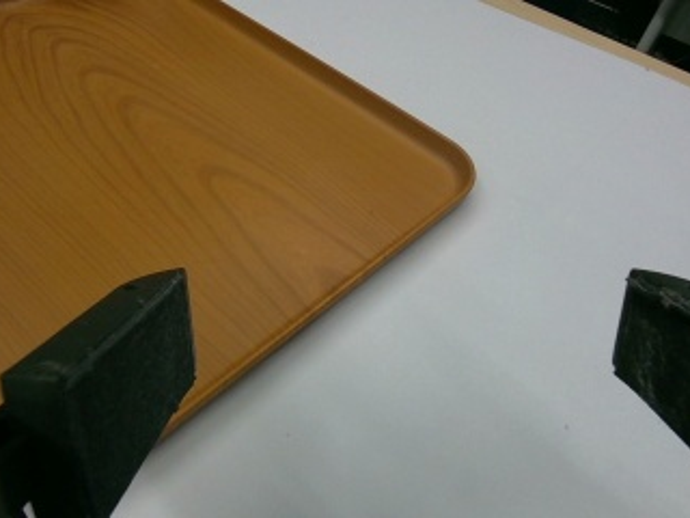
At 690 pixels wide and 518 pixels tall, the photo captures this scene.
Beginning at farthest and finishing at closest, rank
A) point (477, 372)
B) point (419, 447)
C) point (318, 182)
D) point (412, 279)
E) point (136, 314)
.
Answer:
1. point (318, 182)
2. point (412, 279)
3. point (477, 372)
4. point (419, 447)
5. point (136, 314)

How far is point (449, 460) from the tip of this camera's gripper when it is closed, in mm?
102

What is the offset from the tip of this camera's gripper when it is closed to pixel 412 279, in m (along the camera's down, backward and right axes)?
(0.004, -0.122, 0.021)

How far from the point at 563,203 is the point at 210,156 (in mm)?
212

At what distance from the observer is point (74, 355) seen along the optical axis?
6.3 cm

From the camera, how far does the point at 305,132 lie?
0.296 m

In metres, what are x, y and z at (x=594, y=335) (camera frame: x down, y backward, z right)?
(0.037, -0.220, 0.120)

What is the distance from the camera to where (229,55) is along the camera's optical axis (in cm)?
35.0

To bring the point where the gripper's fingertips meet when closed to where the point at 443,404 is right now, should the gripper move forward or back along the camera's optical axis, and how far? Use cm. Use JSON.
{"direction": "forward", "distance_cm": 8.1}

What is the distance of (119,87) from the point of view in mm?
312

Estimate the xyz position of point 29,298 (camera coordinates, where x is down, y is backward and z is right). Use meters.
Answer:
(0.017, -0.208, -0.137)

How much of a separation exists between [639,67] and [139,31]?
0.413m

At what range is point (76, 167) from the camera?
10.28 inches

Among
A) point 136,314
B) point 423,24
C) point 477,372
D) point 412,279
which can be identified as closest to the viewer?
point 136,314

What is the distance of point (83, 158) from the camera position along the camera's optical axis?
0.266m

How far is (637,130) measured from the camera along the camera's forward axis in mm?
333

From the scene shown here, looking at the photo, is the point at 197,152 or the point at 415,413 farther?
the point at 197,152

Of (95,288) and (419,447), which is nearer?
(419,447)

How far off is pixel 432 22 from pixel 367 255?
289 millimetres

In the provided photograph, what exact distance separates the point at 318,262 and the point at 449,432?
0.099m

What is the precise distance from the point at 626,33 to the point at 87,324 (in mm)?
2007

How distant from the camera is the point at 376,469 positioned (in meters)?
0.175

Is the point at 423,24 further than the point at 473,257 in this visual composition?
Yes

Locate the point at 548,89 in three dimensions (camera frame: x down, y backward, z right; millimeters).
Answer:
(-133, -360, 160)

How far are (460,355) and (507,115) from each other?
0.203 metres

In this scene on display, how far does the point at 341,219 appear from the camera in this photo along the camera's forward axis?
25.1 centimetres

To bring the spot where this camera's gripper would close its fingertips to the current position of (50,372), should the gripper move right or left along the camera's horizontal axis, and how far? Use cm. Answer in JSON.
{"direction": "left", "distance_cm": 5.0}
